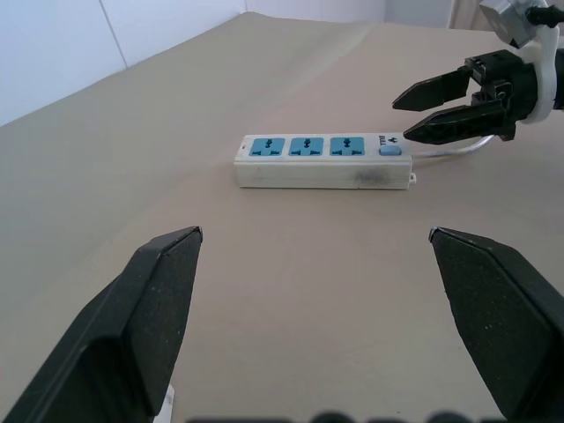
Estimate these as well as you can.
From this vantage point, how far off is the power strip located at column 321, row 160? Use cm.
Roughly 34 cm
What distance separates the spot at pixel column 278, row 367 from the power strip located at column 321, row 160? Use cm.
Roughly 19 cm
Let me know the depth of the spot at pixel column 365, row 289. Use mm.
Roughly 265 mm
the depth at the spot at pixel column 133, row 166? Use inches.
Roughly 17 in
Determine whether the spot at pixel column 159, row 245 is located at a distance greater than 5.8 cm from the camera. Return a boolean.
True
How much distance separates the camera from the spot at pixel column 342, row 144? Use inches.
Roughly 14 in
